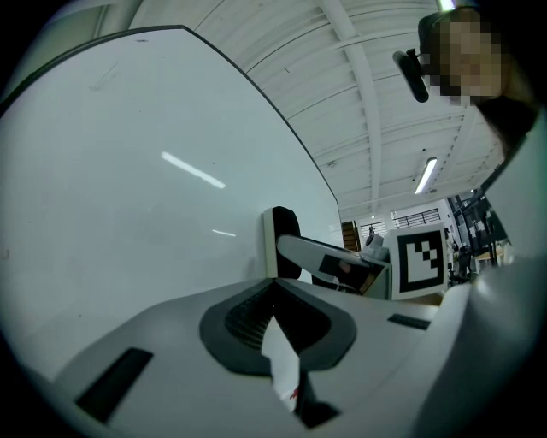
Which sits in front relative to the camera, the surface at (327, 214) or the surface at (339, 125)? Use a full sentence. Answer: In the depth comparison of the surface at (327, 214) and the surface at (339, 125), the closer one is the surface at (327, 214).
Tell me if the surface at (387, 200) is farther away than the surface at (367, 219). Answer: no
please estimate depth for the surface at (260, 157)
Use a full sentence. Answer: Seen from the camera, the surface at (260, 157) lies at a depth of 22.3 centimeters.
what's the real distance the surface at (387, 200) to the surface at (312, 175)
Use a full sentence. Answer: From the surface at (387, 200) to the surface at (312, 175) it is 417.8 centimeters.
